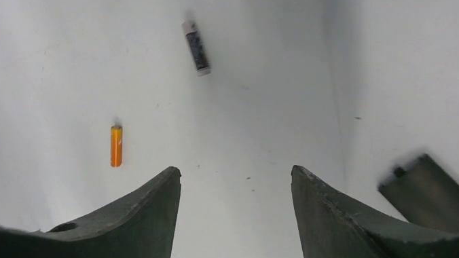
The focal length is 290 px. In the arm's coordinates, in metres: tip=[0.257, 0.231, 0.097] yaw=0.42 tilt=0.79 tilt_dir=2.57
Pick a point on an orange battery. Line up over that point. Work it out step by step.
Orange battery: pixel (117, 129)
Where the gripper would land: (289, 138)
Error right in the image: about -0.173 m
Error up in the image: about -0.009 m (measured parallel to the ground, though from here the point appears above the landing spot)
Image right, in the arm's axes = (cos(yaw), sin(yaw)) = (cos(0.42), sin(0.42)) = (0.913, 0.408)
Image up, in the arm's axes = (-sin(yaw), cos(yaw)) = (-0.408, 0.913)
Move = error right * image right + error up * image up = -0.173 * (0.913, 0.408) + (-0.009) * (-0.408, 0.913) = (-0.154, -0.079) m
Target = tip + move = (0.257, 0.231) + (-0.154, -0.079) = (0.103, 0.152) m
Distance to move = sqrt((-0.154)^2 + (-0.079)^2) = 0.173 m
Lined up before the move (within 0.02 m)? 0.173 >= 0.02, so no
